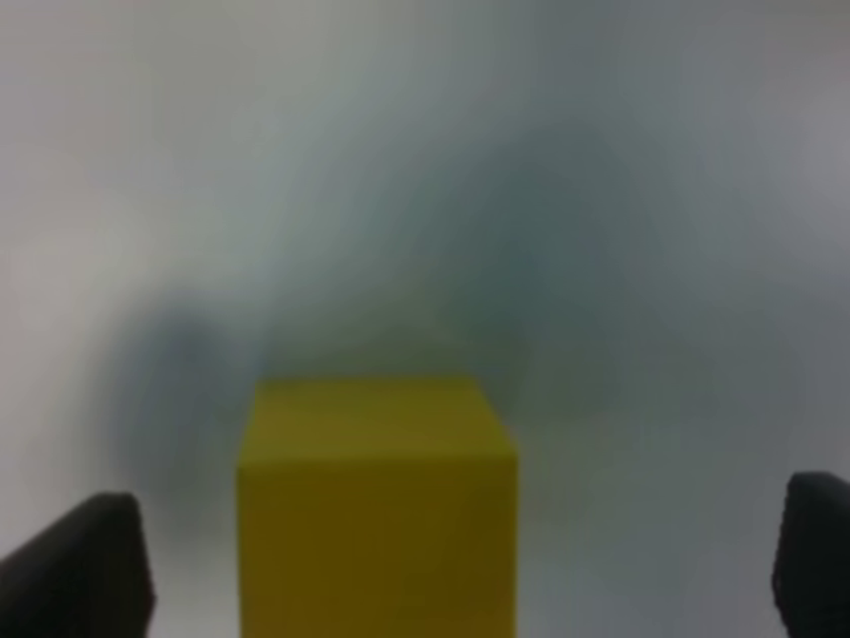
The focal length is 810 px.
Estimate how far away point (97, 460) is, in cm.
14.2
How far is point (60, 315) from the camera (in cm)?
13.8
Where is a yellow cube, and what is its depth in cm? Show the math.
Pixel: (377, 505)
Opposite edges: (237, 507), (517, 507)
Apparent span = 517 - 237 = 280 px
Actual span ≈ 3.8 cm
Depth = focal length × actual span / apparent span = 810 × 3.8 / 280 = 11.0 cm
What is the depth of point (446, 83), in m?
0.142
